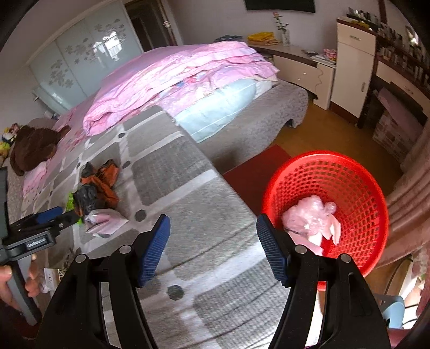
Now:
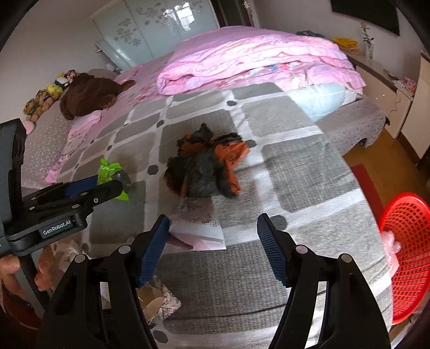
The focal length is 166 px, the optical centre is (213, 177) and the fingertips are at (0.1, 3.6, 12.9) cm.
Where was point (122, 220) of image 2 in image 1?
[64, 240]
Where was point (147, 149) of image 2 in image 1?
[71, 188]
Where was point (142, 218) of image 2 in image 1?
[72, 236]
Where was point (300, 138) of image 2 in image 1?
[161, 147]
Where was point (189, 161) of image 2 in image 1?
[79, 192]
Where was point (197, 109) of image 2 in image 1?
[100, 147]
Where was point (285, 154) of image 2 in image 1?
[146, 164]
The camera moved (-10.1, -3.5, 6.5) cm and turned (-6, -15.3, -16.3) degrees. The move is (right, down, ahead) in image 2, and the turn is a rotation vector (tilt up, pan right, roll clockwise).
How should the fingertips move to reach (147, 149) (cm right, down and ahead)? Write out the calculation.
Match in image 1: (71, 188)
Lens distortion: too large to triangulate
Depth ≈ 24.1 cm
Right of the camera ≈ -10.2 cm
Down from the camera ≈ -4.2 cm
From the fingertips = (right, down, depth) - fingertips = (-10.2, -4.2, 24.1) - (0.1, 3.6, 12.9) = (-10.3, -7.8, 11.2) cm
Would closing now pinch that exact spot? no
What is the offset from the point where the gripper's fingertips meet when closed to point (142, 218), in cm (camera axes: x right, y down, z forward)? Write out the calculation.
Match in image 1: (72, 236)
Lens distortion: too large to triangulate
Depth ≈ 17.5 cm
Right of the camera ≈ -8.2 cm
Down from the camera ≈ 4.8 cm
From the fingertips = (right, down, depth) - fingertips = (-8.2, 4.8, 17.5) - (0.1, 3.6, 12.9) = (-8.3, 1.2, 4.6) cm
Would closing now pinch that exact spot? no
